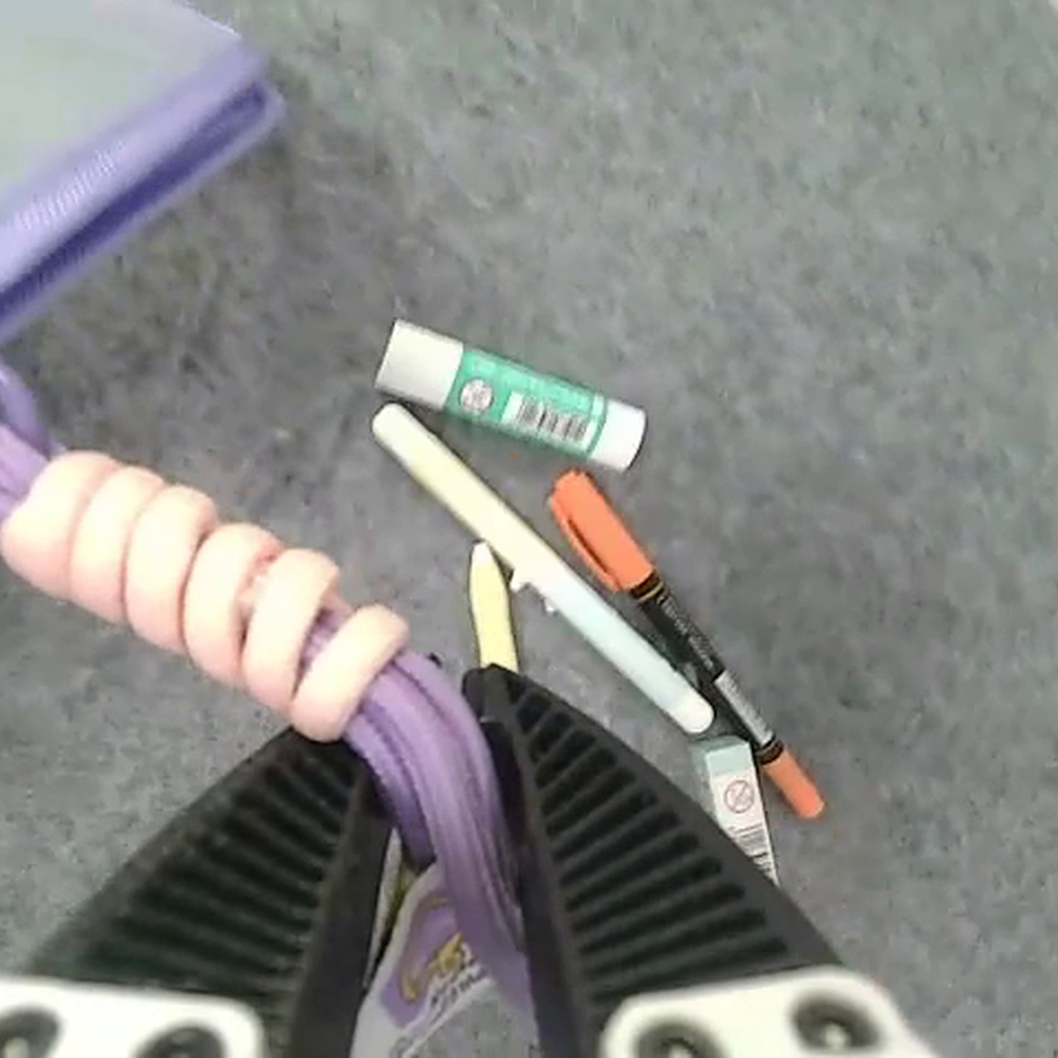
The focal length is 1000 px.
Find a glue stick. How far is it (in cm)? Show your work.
Position in the image: (510, 397)
Edges: (383, 353), (640, 446)
Span in pixels = sqrt((640 - 383)^2 + (446 - 353)^2) = 273 px
Physical span ≈ 8.4 cm
Depth = focal length * physical span / span in pixels = 1000 * 8.4 / 273 = 30.8 cm
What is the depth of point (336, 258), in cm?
31.3
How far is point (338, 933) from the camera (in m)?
0.09
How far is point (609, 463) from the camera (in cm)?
31.5
